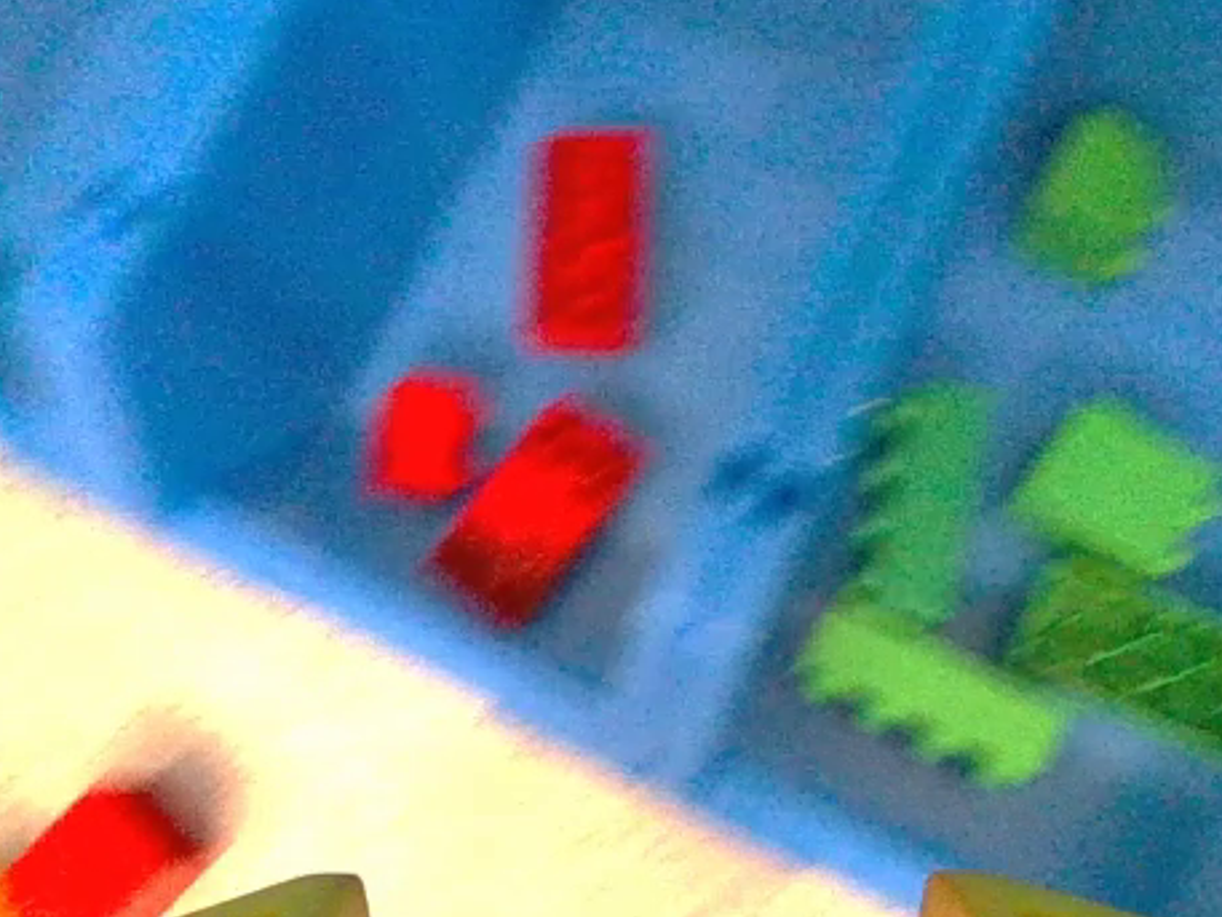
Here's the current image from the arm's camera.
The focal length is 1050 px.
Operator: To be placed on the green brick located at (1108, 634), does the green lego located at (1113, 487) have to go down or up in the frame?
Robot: down
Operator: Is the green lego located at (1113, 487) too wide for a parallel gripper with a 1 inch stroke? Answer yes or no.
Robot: yes
